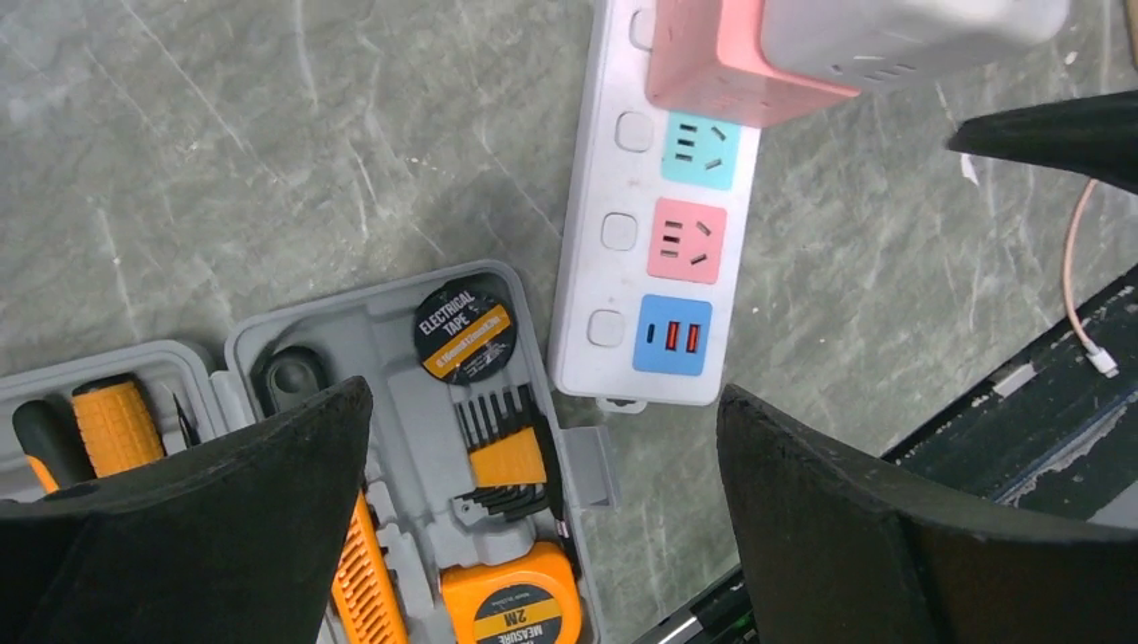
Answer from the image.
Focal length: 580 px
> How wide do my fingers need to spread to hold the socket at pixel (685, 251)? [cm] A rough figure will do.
3 centimeters.
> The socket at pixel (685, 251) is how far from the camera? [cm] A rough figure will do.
25 centimeters.
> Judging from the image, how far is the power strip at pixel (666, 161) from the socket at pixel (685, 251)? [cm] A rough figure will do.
4 centimeters.
